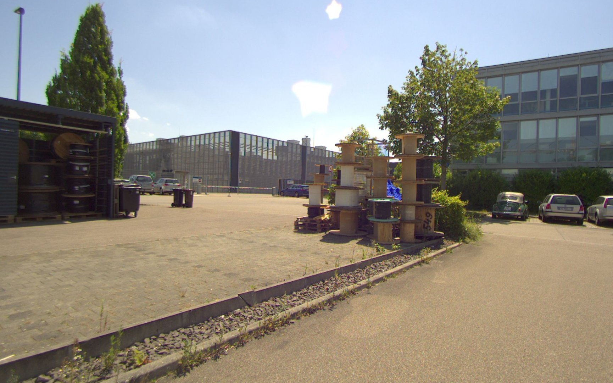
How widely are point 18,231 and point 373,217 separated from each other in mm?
8792

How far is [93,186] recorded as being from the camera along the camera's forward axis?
534 inches

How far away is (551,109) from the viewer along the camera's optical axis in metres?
26.0

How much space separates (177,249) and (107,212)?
23.7 ft

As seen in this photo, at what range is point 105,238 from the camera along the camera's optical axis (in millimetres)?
7894

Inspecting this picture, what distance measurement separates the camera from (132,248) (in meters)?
6.85

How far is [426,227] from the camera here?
396 inches

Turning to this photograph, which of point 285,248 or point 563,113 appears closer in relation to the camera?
point 285,248

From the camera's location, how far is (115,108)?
1675 cm

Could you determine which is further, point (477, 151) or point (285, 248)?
point (477, 151)

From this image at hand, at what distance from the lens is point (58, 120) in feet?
37.7

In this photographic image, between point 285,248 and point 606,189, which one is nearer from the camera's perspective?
point 285,248

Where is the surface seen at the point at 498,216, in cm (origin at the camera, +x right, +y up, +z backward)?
(1034, -128, -1876)

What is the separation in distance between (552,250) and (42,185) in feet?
49.9

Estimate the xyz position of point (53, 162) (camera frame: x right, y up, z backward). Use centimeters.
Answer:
(-910, 100, -1263)

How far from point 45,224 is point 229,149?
42.9 meters

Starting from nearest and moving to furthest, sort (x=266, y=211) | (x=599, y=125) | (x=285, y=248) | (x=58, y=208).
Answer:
(x=285, y=248)
(x=58, y=208)
(x=266, y=211)
(x=599, y=125)

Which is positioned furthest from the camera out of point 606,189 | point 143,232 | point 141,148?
point 141,148

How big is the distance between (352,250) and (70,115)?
11.3 m

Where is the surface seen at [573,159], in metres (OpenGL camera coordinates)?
(19.43, 2.27, -25.25)

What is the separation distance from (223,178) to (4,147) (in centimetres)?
4205

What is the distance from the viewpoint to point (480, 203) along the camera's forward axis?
2474 centimetres

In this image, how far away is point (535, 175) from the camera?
23.8m
